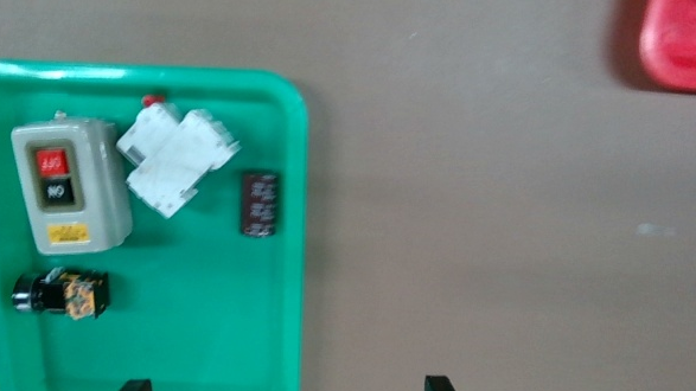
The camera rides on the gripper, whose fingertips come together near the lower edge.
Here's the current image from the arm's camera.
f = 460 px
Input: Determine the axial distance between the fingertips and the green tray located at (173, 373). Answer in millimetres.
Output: The axial distance from the jaws to the green tray located at (173, 373) is 257 mm.
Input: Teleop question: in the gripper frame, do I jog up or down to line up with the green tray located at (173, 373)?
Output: To aim directly at the green tray located at (173, 373), the end effector must shift, in its own frame, down.
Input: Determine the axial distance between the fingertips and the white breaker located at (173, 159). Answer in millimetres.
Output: The axial distance from the jaws to the white breaker located at (173, 159) is 185 mm.
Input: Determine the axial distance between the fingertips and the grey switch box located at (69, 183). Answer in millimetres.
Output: The axial distance from the jaws to the grey switch box located at (69, 183) is 172 mm.
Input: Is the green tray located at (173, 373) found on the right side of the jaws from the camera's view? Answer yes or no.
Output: no
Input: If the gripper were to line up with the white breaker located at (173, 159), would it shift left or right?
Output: Measured against the claw, the white breaker located at (173, 159) lies left.
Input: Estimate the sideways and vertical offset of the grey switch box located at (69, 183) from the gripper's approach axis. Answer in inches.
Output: The sideways and vertical offset from the gripper's axis to the grey switch box located at (69, 183) is 6.7 in left and 2.7 in up.
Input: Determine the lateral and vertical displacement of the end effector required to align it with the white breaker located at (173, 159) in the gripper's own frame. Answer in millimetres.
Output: The in-plane displacement from the gripper axis to the white breaker located at (173, 159) amounts to 99 mm left and 86 mm up.
